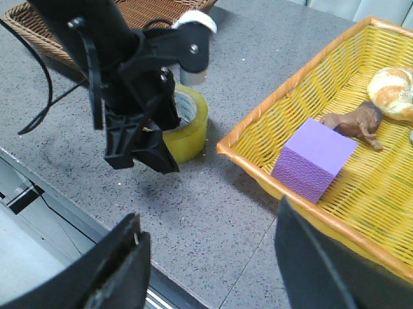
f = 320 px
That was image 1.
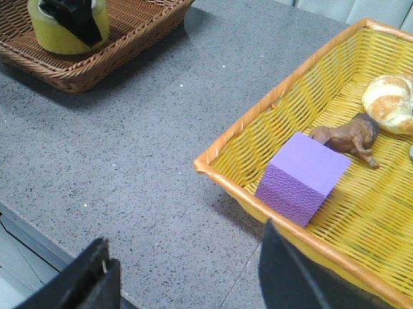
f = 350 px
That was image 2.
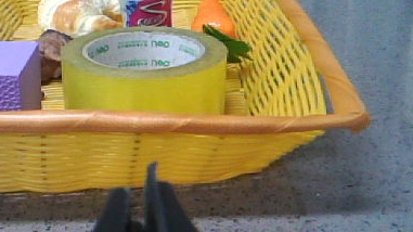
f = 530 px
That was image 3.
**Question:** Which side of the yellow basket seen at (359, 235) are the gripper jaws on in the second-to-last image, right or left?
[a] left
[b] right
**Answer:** a

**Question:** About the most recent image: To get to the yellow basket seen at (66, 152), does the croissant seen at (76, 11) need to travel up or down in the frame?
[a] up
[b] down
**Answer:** b

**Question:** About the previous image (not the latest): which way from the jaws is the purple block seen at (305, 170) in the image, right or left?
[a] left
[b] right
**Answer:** b

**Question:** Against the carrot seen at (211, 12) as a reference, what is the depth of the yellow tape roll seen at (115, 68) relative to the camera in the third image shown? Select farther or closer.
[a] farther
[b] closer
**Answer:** b

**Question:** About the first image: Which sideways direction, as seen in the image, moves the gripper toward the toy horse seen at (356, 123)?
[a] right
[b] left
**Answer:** a

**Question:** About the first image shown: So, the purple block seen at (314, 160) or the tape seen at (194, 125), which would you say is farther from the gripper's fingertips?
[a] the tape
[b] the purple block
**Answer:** a

